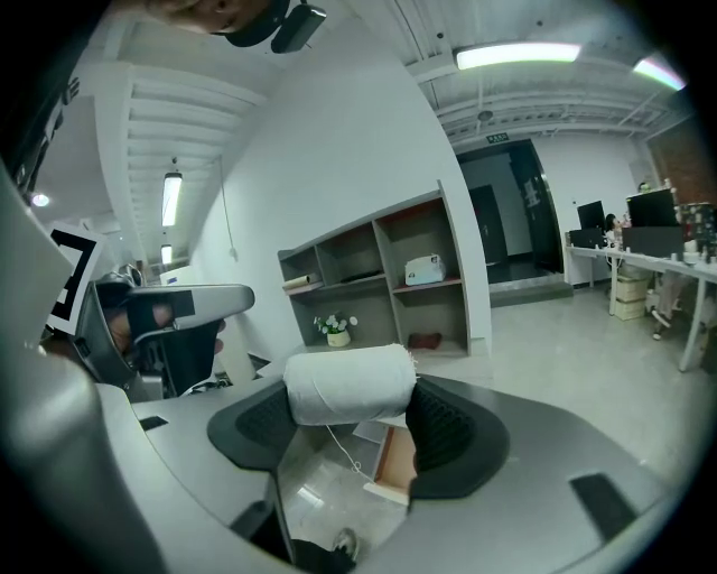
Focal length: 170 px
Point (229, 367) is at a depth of 1348 millimeters.
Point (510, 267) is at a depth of 2642 millimeters.
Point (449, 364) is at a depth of 485 millimeters.
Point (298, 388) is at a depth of 71 millimeters.
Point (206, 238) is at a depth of 1881 millimeters.
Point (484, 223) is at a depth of 2738 millimeters.
